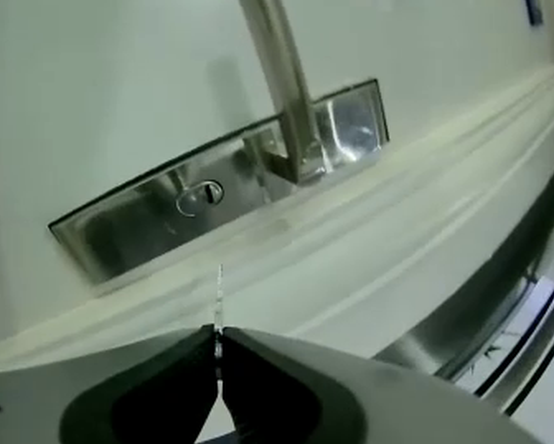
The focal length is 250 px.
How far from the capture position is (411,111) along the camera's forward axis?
0.263 metres

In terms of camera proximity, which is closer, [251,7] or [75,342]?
[251,7]

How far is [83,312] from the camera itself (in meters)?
0.175

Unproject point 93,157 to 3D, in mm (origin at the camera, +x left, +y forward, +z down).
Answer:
(136, 151, -49)

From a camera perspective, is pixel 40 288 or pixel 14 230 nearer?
pixel 14 230

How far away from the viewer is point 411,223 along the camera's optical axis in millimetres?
258

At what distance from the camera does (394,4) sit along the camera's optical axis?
0.677 ft

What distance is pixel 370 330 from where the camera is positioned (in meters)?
0.327

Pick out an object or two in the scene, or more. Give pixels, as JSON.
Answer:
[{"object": "key", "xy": [218, 301]}]

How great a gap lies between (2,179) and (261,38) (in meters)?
0.216

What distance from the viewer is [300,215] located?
22.0 cm

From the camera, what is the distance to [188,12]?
14.1 cm

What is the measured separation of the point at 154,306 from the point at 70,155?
139mm

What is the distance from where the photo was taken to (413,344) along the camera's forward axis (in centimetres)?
36.9

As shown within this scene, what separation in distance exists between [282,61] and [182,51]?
8.5 cm

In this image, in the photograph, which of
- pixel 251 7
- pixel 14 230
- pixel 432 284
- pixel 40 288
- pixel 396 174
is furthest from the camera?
pixel 432 284

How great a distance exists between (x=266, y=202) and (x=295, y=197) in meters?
0.028

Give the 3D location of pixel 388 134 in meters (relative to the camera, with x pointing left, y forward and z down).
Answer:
(-0.120, 0.255, -0.090)
